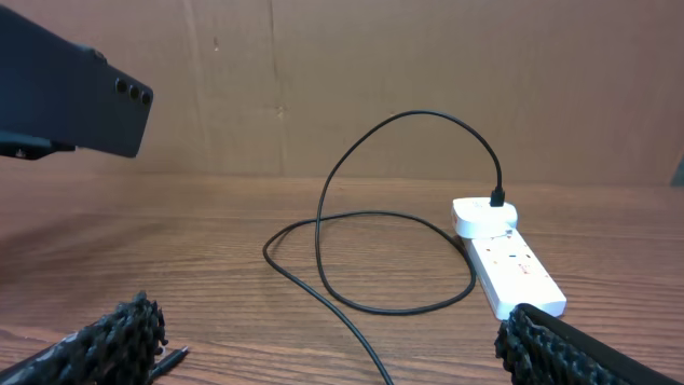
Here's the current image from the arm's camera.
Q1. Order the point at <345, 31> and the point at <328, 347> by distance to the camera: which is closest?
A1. The point at <328, 347>.

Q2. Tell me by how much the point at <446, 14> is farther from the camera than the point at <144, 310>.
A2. 0.429 meters.

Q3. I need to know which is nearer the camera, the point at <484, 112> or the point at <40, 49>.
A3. The point at <40, 49>.

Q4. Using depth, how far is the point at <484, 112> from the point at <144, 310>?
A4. 0.578 meters.

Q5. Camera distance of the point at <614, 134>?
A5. 0.558 meters.

